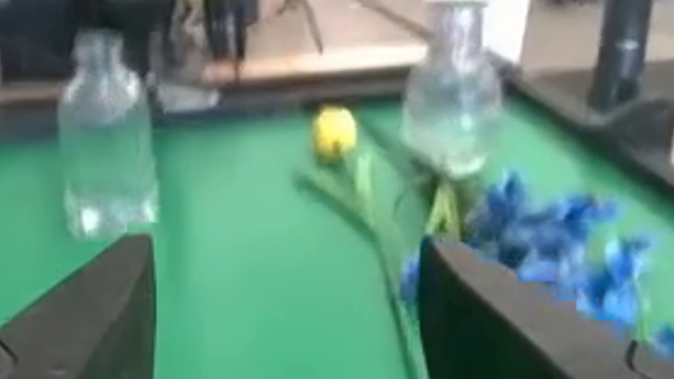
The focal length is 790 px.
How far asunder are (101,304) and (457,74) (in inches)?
20.95

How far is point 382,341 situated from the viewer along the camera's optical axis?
439 mm

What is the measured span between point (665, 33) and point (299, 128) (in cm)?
359.4

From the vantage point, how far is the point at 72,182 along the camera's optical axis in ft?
1.672

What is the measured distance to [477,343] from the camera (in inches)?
3.51

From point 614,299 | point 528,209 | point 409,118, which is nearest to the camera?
point 614,299

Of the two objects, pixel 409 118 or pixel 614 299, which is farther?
pixel 409 118

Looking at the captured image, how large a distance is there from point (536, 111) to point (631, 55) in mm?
2164

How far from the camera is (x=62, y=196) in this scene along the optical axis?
0.576 metres

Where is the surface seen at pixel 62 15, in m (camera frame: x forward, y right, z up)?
(0.966, -0.355, 0.224)

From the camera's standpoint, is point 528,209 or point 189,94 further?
point 189,94

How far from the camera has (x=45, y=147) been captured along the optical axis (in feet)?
2.163

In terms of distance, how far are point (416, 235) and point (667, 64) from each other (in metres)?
3.379

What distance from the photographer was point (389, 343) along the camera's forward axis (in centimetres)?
43.8

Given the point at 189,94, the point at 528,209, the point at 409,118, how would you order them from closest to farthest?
the point at 528,209
the point at 409,118
the point at 189,94

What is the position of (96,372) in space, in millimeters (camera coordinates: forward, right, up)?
(71, -22, -17)

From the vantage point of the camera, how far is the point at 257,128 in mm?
708

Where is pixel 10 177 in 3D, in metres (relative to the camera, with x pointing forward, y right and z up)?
(0.603, -0.263, 0.009)

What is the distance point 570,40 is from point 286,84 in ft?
11.200

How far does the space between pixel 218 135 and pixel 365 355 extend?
0.319 m

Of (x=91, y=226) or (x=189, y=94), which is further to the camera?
(x=189, y=94)

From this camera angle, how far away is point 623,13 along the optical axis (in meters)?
2.665

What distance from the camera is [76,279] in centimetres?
8.6
